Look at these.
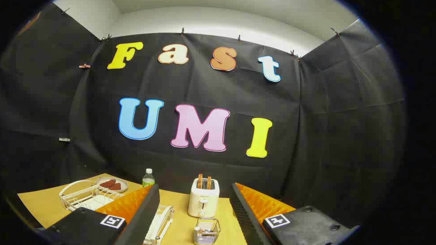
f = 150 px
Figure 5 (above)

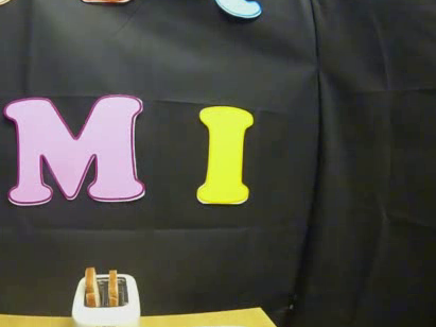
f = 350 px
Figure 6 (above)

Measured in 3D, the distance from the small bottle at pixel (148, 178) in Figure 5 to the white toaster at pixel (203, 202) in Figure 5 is 28cm.
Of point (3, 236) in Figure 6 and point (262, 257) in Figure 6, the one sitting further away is point (262, 257) in Figure 6.
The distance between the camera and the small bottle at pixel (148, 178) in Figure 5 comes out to 56cm.
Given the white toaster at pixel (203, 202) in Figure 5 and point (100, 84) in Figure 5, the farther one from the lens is point (100, 84) in Figure 5.
